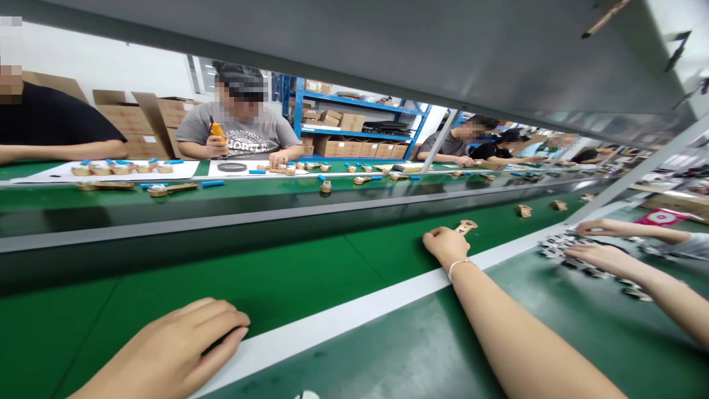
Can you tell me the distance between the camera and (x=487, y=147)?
2398 mm

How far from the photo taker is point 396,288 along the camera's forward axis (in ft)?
1.08

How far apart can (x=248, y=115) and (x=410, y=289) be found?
111.9 centimetres

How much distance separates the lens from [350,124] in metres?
2.45

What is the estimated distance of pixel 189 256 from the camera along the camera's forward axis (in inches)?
12.20

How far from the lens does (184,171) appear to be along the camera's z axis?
2.141 feet

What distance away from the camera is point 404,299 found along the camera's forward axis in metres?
0.31

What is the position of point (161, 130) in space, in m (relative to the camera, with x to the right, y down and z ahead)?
(-1.746, -0.832, 1.501)

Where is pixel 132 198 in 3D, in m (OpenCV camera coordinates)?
(-0.664, -0.003, 0.482)

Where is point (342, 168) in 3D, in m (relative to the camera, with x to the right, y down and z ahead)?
(-0.074, -0.224, 1.045)

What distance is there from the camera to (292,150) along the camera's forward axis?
990 millimetres

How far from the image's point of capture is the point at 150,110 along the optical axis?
1.35 metres

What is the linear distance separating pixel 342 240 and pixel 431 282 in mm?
204

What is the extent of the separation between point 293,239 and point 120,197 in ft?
1.89

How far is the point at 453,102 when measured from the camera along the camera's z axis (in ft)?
3.18
